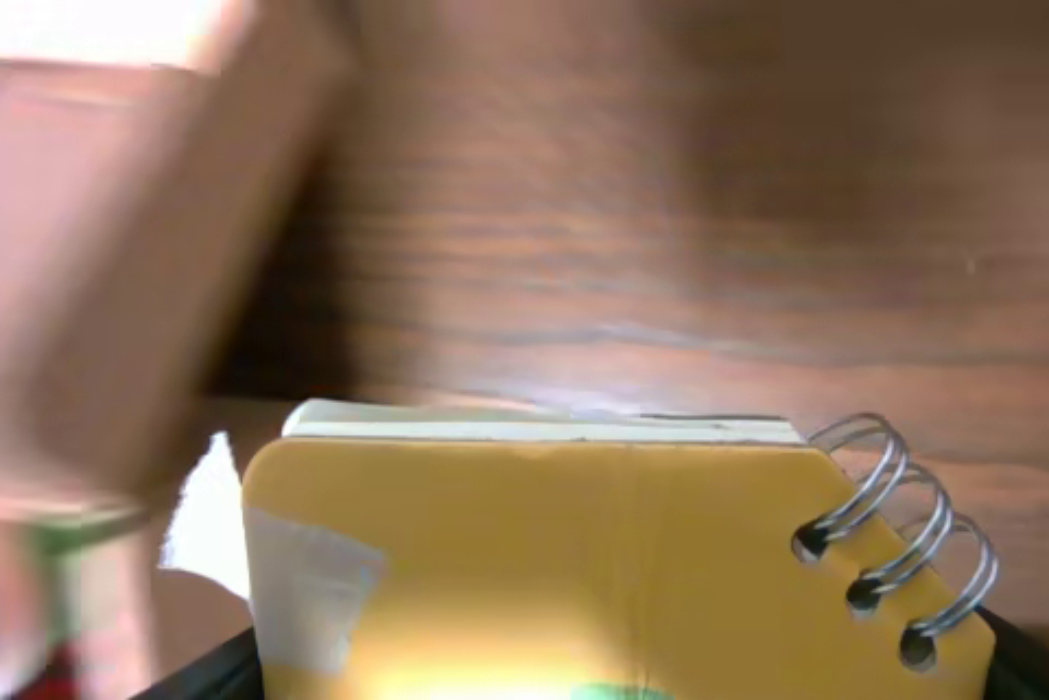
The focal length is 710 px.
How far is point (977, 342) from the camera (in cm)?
20.3
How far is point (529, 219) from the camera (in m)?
0.21
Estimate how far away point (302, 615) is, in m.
0.07
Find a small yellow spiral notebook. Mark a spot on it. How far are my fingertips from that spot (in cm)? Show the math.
Where the fingertips would meet: pixel (632, 651), depth: about 9.5 cm
Small yellow spiral notebook: pixel (575, 624), depth: about 7.1 cm
Forward = object depth - fingertip depth = 7.1 - 9.5 = -2.4 cm
Right of the fingertips: about -0.6 cm
Down from the fingertips: about -1.2 cm
Straight-line distance = sqrt(forward^2 + right^2 + down^2) = sqrt((-2.4)^2 + (-0.6)^2 + (-1.2)^2) = 2.7 cm
